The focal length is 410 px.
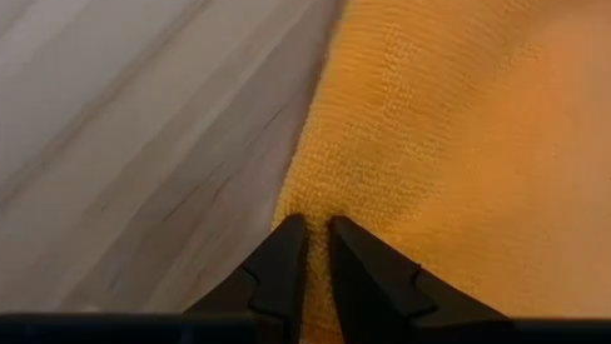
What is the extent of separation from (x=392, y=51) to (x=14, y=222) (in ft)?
0.315

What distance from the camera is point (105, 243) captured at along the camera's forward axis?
0.280ft

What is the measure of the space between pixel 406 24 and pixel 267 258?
7.1 cm

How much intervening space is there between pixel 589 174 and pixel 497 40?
51 mm

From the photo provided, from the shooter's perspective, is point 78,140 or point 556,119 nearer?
point 78,140

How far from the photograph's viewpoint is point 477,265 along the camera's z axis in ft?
0.374

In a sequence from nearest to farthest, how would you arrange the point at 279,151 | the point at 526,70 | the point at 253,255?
the point at 253,255
the point at 279,151
the point at 526,70

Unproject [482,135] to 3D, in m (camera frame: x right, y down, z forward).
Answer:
(0.050, -0.010, 0.116)

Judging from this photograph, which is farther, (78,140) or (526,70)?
(526,70)

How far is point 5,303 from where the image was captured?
3.15 inches

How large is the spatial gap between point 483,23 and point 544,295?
0.080m

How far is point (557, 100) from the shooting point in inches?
4.85

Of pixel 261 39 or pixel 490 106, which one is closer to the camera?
pixel 261 39

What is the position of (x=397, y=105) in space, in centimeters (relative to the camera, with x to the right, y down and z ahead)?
(2.4, -1.7, 10.6)

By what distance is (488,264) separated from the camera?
4.53 inches

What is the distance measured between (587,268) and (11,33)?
0.536 feet

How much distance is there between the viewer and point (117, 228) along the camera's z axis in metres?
0.086

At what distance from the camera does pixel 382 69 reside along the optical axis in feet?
0.344

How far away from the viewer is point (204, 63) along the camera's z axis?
0.298 ft

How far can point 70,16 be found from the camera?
0.272ft

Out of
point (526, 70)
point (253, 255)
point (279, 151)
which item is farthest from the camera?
point (526, 70)

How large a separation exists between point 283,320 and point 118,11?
0.239 feet

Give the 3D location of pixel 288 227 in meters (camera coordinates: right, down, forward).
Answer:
(-0.004, 0.013, 0.096)
